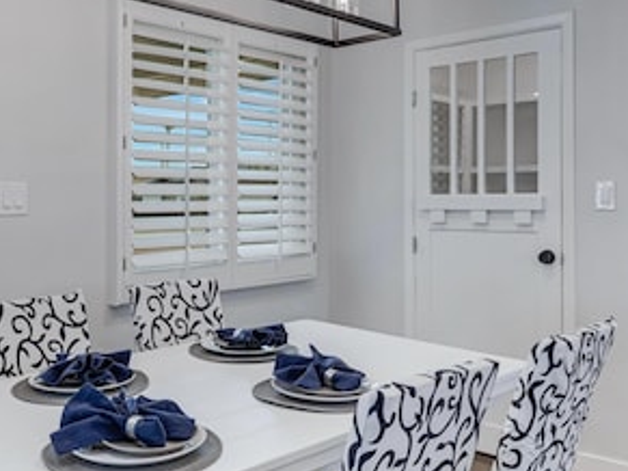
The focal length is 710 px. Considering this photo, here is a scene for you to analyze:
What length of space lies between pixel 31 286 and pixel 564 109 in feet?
8.26

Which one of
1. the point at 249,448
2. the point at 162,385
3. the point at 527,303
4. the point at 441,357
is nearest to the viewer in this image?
the point at 249,448

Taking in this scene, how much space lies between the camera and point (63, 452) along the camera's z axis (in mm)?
1290

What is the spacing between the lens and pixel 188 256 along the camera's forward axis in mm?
3389

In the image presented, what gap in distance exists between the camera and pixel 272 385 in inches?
75.4

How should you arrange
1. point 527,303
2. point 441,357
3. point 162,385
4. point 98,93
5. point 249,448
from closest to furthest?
point 249,448 < point 162,385 < point 441,357 < point 98,93 < point 527,303

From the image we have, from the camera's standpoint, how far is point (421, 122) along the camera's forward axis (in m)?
3.89

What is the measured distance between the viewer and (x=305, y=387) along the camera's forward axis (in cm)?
182

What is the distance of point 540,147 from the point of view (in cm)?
351

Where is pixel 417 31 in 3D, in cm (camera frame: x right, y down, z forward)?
(55, -111, 388)

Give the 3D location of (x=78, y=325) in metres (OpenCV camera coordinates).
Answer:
(-0.82, 0.31, 2.40)

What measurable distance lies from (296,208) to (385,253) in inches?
22.0

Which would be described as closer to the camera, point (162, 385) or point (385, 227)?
point (162, 385)

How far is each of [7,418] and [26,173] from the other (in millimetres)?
1380

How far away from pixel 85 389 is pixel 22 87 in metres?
1.66

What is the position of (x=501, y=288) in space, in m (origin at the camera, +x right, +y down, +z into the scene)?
(0.92, 0.26, 3.67)

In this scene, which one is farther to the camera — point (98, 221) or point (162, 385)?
point (98, 221)

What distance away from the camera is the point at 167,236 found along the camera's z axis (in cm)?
328

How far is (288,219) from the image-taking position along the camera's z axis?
13.2 ft

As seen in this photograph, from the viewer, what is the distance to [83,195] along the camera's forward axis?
294 centimetres

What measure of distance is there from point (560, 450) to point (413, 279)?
2.18 m

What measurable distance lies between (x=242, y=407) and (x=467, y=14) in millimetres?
2673

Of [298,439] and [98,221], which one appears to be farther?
[98,221]
